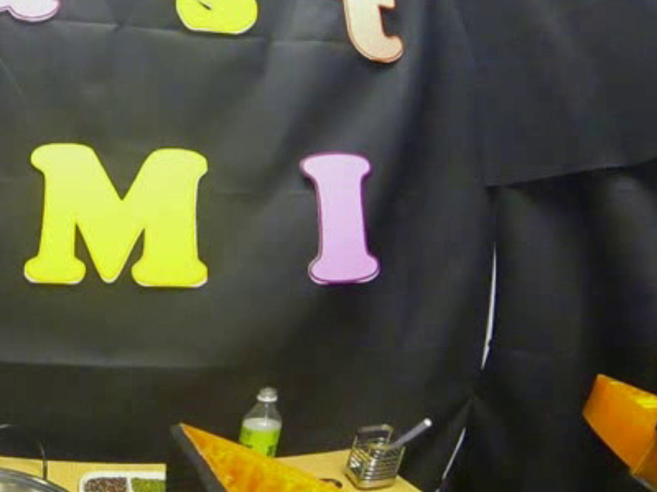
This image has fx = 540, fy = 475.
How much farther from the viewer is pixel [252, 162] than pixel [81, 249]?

about 161 millimeters

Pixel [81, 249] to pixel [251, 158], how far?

about 391 millimeters

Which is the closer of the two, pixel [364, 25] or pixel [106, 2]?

pixel [106, 2]

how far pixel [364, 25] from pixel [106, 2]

about 611 millimeters

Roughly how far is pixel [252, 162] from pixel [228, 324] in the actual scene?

about 362 millimeters

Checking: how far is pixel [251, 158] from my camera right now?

about 1034 millimeters

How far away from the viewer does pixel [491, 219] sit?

about 1268 millimeters

